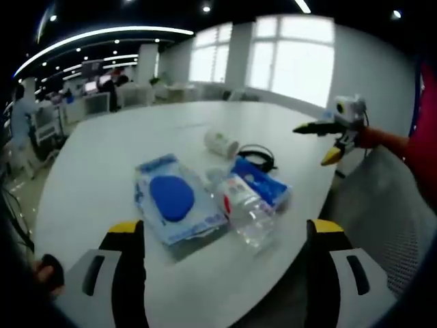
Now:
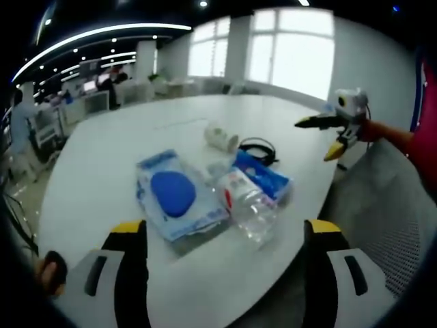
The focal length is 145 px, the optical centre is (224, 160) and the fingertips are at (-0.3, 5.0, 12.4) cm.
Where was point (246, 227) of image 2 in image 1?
[244, 233]
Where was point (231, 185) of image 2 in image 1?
[230, 191]
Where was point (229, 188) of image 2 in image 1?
[227, 194]
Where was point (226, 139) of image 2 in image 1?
[226, 144]
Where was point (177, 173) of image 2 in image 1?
[177, 178]
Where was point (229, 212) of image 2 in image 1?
[227, 218]
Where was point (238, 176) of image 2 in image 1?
[237, 182]
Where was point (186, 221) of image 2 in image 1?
[184, 225]
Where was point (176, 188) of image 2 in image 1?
[175, 193]
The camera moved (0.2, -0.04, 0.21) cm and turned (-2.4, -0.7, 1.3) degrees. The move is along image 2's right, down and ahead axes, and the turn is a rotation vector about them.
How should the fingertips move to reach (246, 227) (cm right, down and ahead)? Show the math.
Same point in image 1: (244, 233)
Lens distortion: small
With the camera's turn undone = (244, 233) rotated by (2.4, 0.7, -1.3) degrees = (247, 225)
Parallax in y = 225 - 227 = -2 px, too small to triangulate
Depth: about 19.4 cm
Right of the camera: about 3.3 cm
Down from the camera: about 9.9 cm
From the fingertips = (right, down, depth) - fingertips = (3.3, 9.9, 19.4) - (-0.3, 5.0, 12.4) = (3.6, 4.9, 7.0) cm
Between the fingers? no
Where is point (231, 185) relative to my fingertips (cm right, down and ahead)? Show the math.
Same point in image 1: (230, 191)
Lens distortion: small
With the camera's turn undone = (230, 191) rotated by (2.4, 0.7, -1.3) degrees = (232, 185)
Parallax in x = 232 - 231 = 1 px, too small to triangulate
Depth: about 21.2 cm
Right of the camera: about 1.1 cm
Down from the camera: about 3.8 cm
From the fingertips = (right, down, depth) - fingertips = (1.1, 3.8, 21.2) - (-0.3, 5.0, 12.4) = (1.4, -1.2, 8.8) cm
Between the fingers? no
